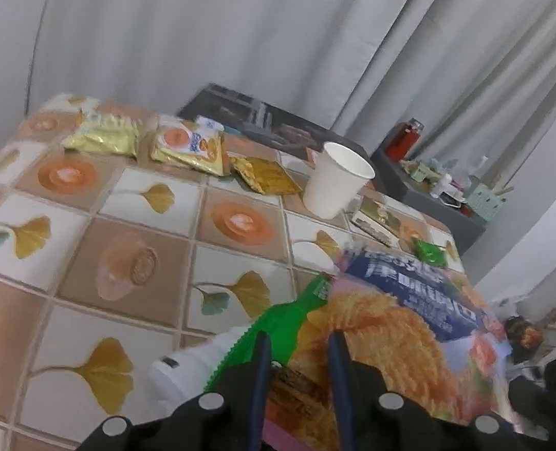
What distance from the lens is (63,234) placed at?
22.6 cm

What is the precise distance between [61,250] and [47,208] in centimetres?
5.7

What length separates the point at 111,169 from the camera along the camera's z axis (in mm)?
317

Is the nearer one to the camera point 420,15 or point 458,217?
point 420,15

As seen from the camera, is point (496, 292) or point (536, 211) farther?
point (496, 292)

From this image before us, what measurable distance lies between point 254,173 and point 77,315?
27.8 centimetres

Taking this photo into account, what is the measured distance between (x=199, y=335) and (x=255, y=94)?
3.243 ft

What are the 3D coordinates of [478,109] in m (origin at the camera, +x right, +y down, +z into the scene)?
(0.875, -0.556, 1.144)

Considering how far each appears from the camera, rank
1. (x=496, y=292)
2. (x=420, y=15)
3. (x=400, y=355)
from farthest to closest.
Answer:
1. (x=496, y=292)
2. (x=420, y=15)
3. (x=400, y=355)

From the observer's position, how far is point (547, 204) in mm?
1021

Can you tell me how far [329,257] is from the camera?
14.27 inches

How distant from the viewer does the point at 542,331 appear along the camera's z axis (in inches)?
44.44

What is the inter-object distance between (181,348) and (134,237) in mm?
113

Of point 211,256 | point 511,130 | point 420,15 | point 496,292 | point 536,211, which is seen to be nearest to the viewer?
point 211,256

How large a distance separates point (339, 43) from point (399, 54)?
21.8cm

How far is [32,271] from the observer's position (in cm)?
18.7

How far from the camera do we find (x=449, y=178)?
1023 millimetres

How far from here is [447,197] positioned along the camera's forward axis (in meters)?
1.130

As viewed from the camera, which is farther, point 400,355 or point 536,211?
point 536,211

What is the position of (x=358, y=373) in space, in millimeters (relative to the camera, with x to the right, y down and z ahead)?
(24, 43, 84)

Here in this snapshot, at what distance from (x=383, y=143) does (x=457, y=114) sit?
40.8 centimetres

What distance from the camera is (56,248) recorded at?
0.213m

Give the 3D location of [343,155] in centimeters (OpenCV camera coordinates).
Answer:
(8.7, -9.6, 41.5)
